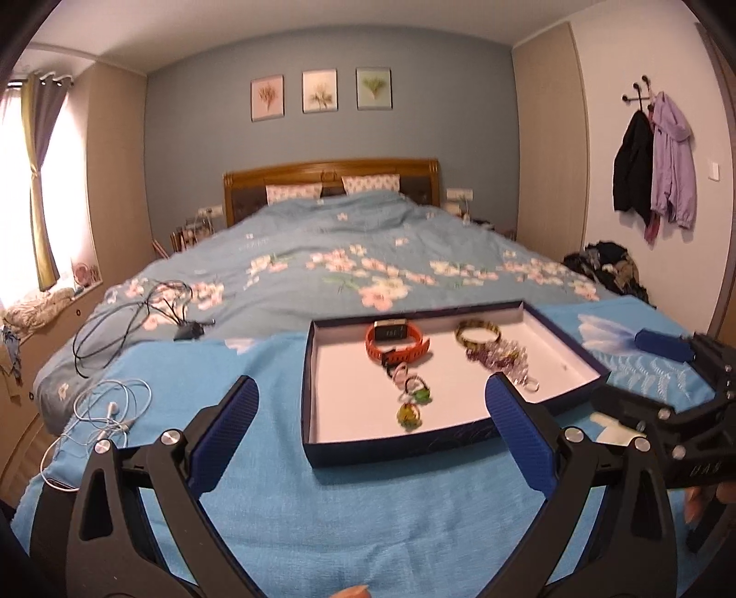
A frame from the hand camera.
depth of pixel column 413, row 181 (cm) = 212
lens-to-pixel column 384, row 239 distance (cm) = 125
depth reading for pixel column 389, row 376 (cm) = 28
